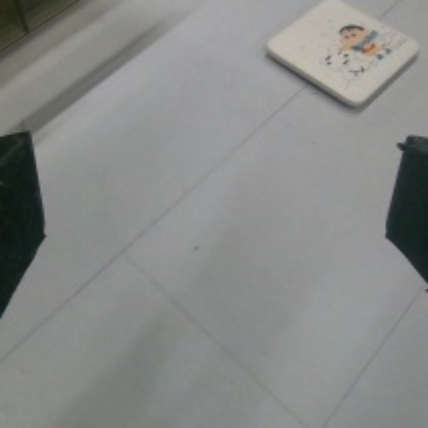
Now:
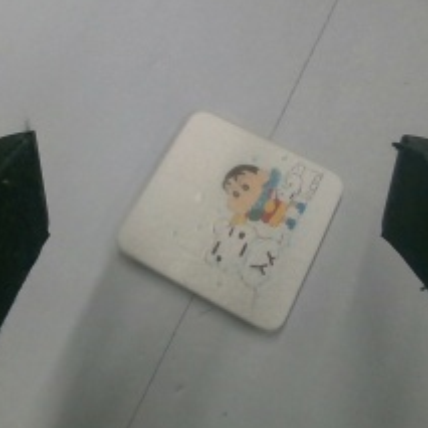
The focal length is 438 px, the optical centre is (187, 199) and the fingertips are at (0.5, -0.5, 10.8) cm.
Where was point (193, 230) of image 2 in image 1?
[316, 48]
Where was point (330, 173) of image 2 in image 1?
[412, 40]
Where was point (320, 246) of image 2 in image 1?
[396, 76]
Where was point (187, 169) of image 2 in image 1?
[319, 21]
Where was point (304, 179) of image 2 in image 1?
[393, 39]
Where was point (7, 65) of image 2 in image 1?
out of view
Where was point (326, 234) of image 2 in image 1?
[402, 72]
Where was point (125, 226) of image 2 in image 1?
[273, 38]
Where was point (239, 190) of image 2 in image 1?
[349, 35]
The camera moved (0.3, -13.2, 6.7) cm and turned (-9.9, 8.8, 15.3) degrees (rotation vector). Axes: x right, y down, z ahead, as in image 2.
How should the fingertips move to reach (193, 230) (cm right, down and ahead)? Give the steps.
Same point in image 1: (316, 48)
Lens distortion: small
With the camera's turn undone = (316, 48) rotated by (9.9, -8.8, -15.3) degrees = (197, -59)
Parallax in y = -59 - 230 = -289 px
Pixels from centre = -59 - 199 = -258 px
Depth = (focal length × move down - pixels from centre × move ahead) / parallax = (438 × (-13.2) - (-258) × 6.7) / (-289) = (-5781.6 - (-1728.6)) / (-289) = -4053 / (-289) = 14.0 cm
Right of the camera = (x - centre x) × depth / focal length = (193 - 187) × 14.0 / 438 = 0.2 cm
Down from the camera = (y - centre y) × depth / focal length = (230 - 199) × 14.0 / 438 = 1.0 cm
Offset = (right, down, depth) - fingertips = (0.2, 1.0, 14.0) - (0.5, -0.5, 10.8) = (-0.3, 1.5, 3.2) cm
Would the fingertips close on that exact spot? no
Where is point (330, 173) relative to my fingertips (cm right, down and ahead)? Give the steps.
Same point in image 1: (412, 40)
Lens distortion: small
With the camera's turn undone = (412, 40) rotated by (9.9, -8.8, -15.3) degrees = (289, -88)
Parallax in y = -88 - 173 = -261 px
Pixels from centre = -88 - 199 = -287 px
Depth = (focal length × move down - pixels from centre × move ahead) / parallax = (438 × (-13.2) - (-287) × 6.7) / (-261) = (-5781.6 - (-1922.9)) / (-261) = -3858.7 / (-261) = 14.8 cm
Right of the camera = (x - centre x) × depth / focal length = (330 - 187) × 14.8 / 438 = 4.8 cm
Down from the camera = (y - centre y) × depth / focal length = (173 - 199) × 14.8 / 438 = -0.9 cm
Offset = (right, down, depth) - fingertips = (4.8, -0.9, 14.8) - (0.5, -0.5, 10.8) = (4.3, -0.4, 4.0) cm
Would the fingertips close on that exact spot? no
